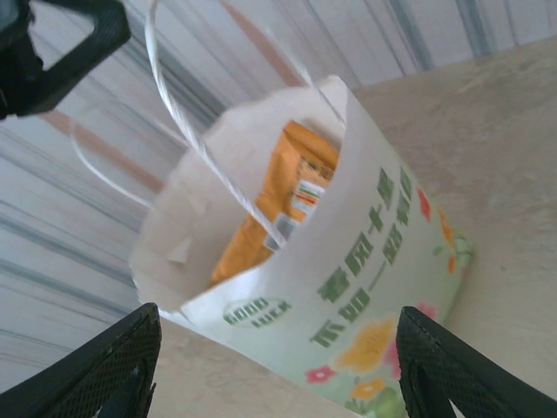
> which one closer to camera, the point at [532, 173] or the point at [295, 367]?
The point at [295, 367].
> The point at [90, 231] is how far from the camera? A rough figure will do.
75 cm.
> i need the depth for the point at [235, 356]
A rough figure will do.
50 cm.
